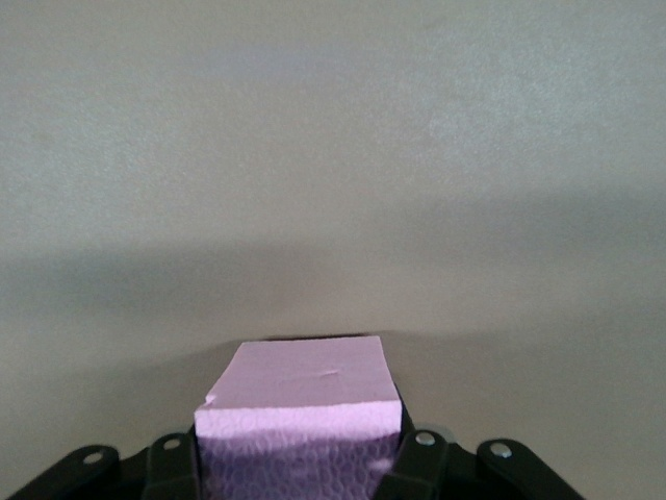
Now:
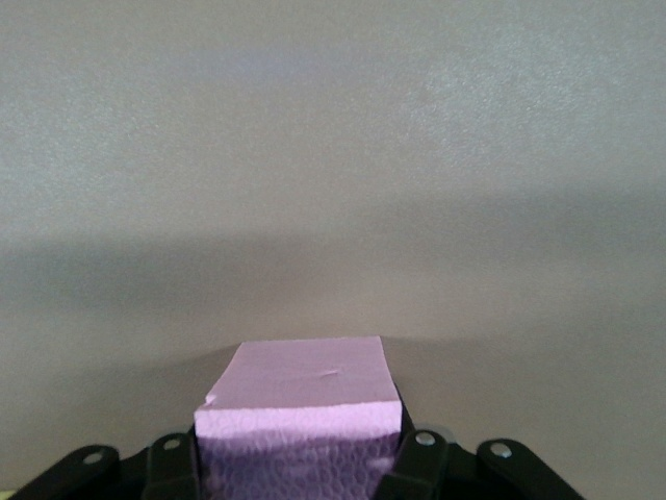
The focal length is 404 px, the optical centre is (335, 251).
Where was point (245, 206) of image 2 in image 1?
[249, 212]
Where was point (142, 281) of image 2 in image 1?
[148, 288]
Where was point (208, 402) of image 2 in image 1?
on the gripper
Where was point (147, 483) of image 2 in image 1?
on the gripper
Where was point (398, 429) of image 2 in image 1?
on the gripper
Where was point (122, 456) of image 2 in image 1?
on the gripper
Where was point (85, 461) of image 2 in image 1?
on the gripper
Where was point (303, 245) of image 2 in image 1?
[308, 249]
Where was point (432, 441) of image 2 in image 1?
on the gripper
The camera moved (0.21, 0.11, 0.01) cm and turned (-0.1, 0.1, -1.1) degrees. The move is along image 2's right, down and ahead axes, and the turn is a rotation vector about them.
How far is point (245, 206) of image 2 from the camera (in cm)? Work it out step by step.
Same point in image 1: (249, 212)
Lens distortion: small
With the camera's turn undone = (249, 212) rotated by (0.1, -0.1, 1.1) degrees = (249, 210)
Shift in x = 249 - 245 = 4 px, too small to triangulate
Estimated depth ≈ 16.6 cm
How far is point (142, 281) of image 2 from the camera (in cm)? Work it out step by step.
Same point in image 1: (148, 288)
Lens distortion: small
With the camera's turn undone = (148, 288) rotated by (0.1, -0.1, 1.1) degrees = (147, 284)
Shift in x = 147 - 142 = 5 px, too small to triangulate
Estimated depth ≈ 17.0 cm
